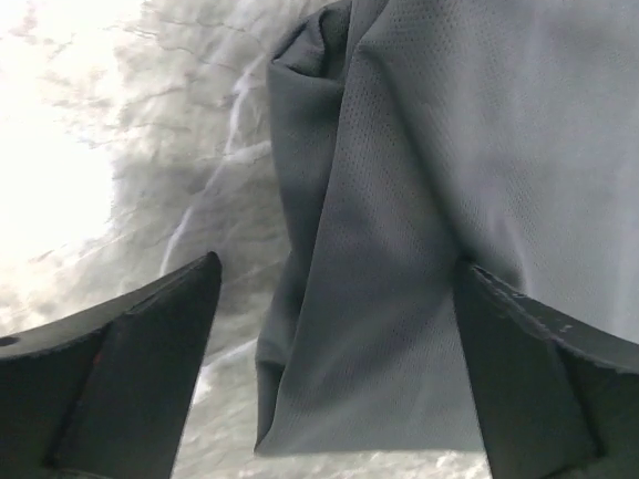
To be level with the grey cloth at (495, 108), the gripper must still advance 2.6 cm.
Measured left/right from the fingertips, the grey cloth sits 4.8 cm right.
